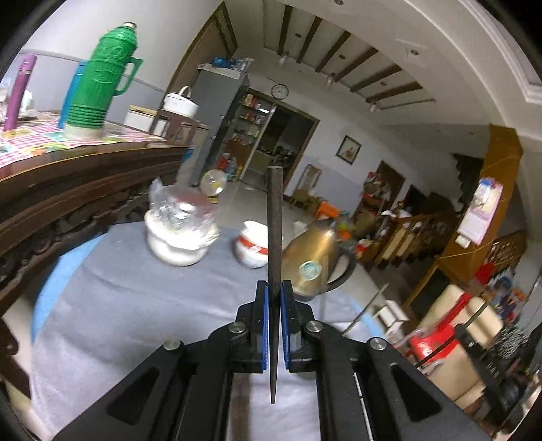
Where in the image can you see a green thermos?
(98, 81)

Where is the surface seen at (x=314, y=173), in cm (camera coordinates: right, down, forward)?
(101.1, -136.0, 453.4)

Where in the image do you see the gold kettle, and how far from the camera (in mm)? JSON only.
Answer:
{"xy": [311, 268], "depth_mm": 520}

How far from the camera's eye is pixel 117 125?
0.645 metres

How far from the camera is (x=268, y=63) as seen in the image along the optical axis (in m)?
3.364

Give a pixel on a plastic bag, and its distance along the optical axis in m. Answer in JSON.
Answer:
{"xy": [183, 210], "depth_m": 0.394}

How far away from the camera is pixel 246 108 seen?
407.1 cm

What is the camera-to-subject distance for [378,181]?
4675 millimetres

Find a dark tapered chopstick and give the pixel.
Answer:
(274, 217)

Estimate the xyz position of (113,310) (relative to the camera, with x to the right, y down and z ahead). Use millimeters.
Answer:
(-267, 132, 262)

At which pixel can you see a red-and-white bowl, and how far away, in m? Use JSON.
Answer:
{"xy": [252, 249], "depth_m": 0.544}

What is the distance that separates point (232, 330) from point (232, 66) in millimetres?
3207

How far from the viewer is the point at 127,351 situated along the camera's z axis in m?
0.220

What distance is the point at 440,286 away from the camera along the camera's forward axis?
182.5 cm

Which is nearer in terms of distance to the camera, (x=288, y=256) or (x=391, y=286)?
(x=288, y=256)

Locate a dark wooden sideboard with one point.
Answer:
[67, 190]

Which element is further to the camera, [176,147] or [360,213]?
[360,213]

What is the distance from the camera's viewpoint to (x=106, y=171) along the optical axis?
352mm

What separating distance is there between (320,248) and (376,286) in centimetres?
267.2

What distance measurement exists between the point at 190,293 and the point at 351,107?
5.063 meters

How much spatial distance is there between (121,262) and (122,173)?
0.774ft

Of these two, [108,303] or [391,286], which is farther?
[391,286]

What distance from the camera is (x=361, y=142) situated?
4.293 m
